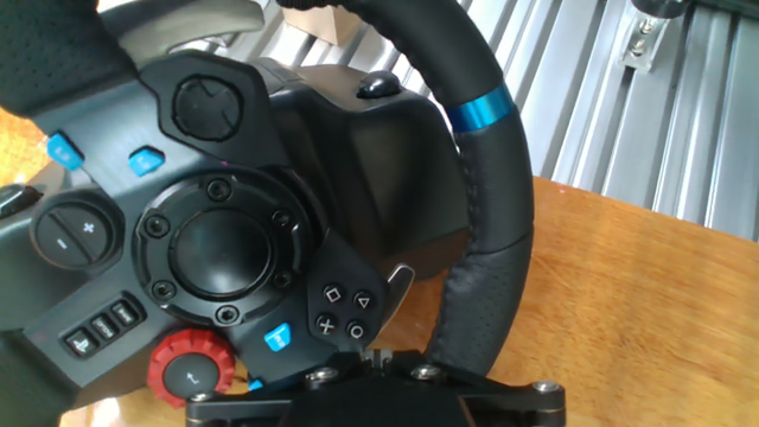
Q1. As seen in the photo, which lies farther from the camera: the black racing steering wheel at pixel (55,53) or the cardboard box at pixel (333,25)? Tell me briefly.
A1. The farther one is the cardboard box.

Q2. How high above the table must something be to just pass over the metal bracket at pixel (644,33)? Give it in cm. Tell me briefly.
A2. It reaches 2.4 centimetres.

